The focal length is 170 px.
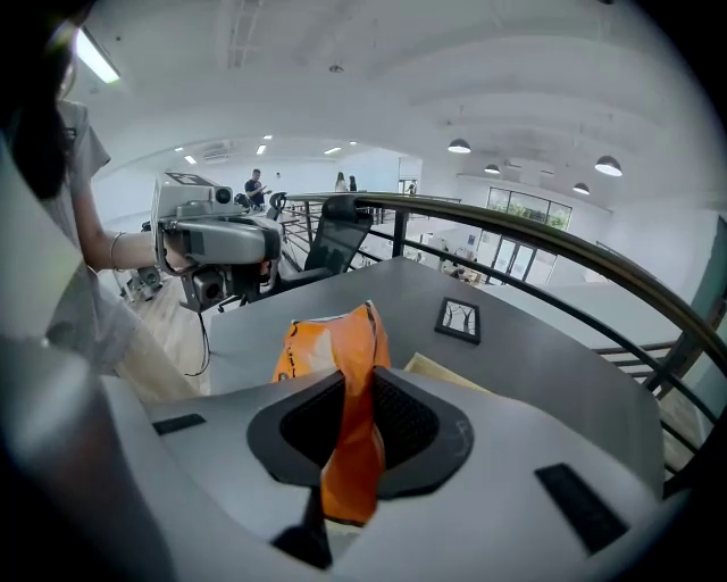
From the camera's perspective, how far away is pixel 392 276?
63.9cm

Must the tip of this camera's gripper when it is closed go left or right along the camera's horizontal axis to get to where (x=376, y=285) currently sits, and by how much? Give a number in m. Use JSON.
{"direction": "right", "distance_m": 0.046}

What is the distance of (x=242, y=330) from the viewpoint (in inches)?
14.69

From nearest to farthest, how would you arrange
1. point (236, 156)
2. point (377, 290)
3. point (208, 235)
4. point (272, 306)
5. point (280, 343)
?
point (208, 235) < point (280, 343) < point (272, 306) < point (377, 290) < point (236, 156)

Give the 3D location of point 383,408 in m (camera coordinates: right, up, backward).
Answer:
(0.011, -0.076, -0.094)

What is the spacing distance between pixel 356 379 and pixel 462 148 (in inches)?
177.51

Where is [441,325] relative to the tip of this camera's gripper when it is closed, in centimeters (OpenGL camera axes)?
(19.6, -4.4, -29.3)

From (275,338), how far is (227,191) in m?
0.316

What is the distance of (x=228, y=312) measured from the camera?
42.8 cm

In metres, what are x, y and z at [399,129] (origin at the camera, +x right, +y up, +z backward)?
(0.856, 3.939, -3.361)

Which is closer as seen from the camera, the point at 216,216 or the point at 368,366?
the point at 368,366

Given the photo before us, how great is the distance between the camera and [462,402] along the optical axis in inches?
2.37

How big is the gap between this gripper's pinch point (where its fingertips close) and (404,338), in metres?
0.298

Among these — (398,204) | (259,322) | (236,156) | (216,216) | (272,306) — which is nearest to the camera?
(216,216)

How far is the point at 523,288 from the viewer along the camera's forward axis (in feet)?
1.724

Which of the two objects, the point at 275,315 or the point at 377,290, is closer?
the point at 275,315

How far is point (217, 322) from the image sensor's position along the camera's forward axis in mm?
385

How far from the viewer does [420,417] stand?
6.5 centimetres

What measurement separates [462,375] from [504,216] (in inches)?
21.33

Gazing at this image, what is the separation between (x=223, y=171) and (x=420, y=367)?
655.3 cm

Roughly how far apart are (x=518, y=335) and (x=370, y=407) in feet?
1.599

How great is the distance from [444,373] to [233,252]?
276mm

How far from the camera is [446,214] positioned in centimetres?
65.6

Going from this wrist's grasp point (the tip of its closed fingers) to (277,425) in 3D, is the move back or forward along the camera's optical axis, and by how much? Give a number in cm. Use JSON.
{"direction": "back", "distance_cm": 5.8}

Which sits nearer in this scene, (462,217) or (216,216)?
(216,216)

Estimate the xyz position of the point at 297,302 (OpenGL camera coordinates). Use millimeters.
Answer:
(-200, -48, -485)

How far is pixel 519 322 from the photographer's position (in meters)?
0.406
